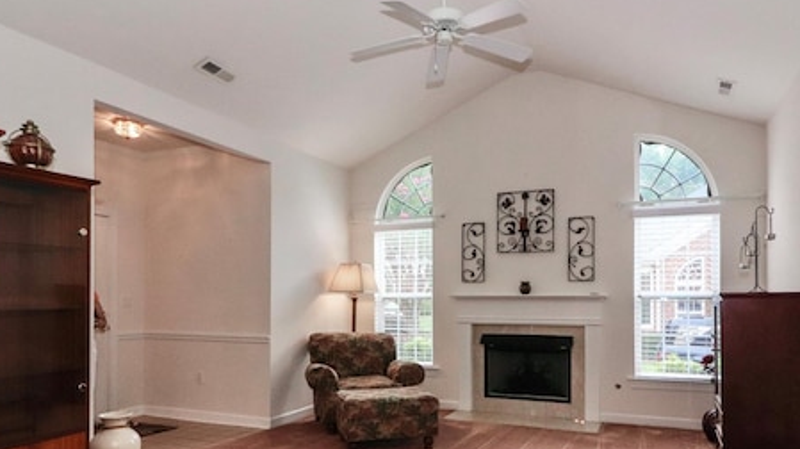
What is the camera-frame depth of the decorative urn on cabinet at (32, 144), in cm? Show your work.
Edges: (19, 127), (50, 166)
Real span across the line of sight: about 25.1 cm
Apparent span = sqrt((50 - 19)^2 + (166 - 127)^2) = 50 px
Focal length: about 570 px
Distance = focal length * real span / apparent span = 570 * 25.1 / 50 = 286.1 cm
